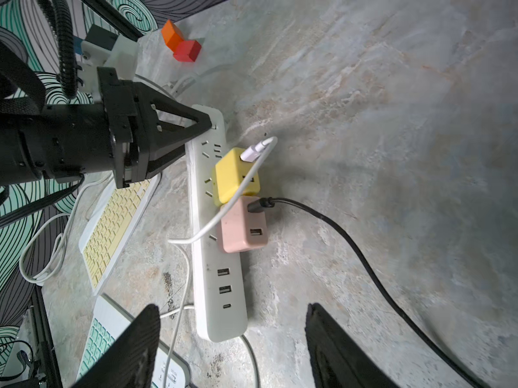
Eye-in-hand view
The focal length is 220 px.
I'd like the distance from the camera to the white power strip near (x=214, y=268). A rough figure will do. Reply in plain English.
The picture puts the white power strip near (x=214, y=268) at a depth of 8 inches.
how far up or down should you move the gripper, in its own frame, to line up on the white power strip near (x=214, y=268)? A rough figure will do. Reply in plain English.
The TCP, moving up or down in the tool frame to center on the white power strip near (x=214, y=268), needs to go 2 inches down.
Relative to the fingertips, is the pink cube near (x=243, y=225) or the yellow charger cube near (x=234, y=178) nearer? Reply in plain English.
Measured against the pink cube near (x=243, y=225) and the yellow charger cube near (x=234, y=178), the gripper tips sit closer to the pink cube.
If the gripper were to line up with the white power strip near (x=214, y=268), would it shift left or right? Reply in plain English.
Relative to the end effector, the white power strip near (x=214, y=268) falls on the left.
